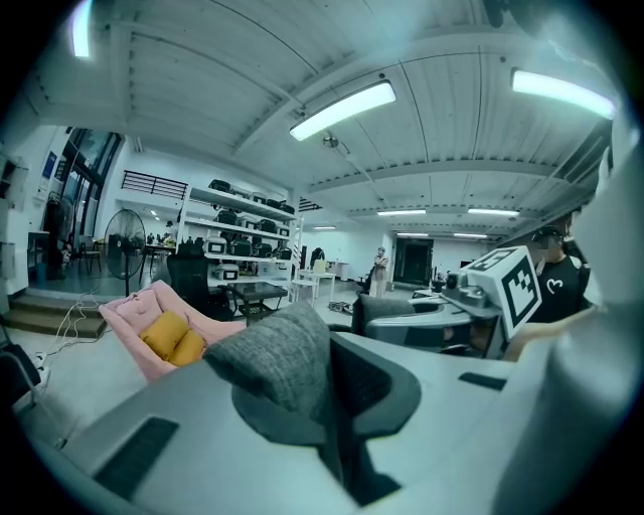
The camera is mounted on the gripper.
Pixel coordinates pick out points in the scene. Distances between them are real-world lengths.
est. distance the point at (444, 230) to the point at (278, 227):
19 ft.
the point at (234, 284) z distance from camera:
6 ft.
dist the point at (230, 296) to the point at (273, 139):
9 ft.
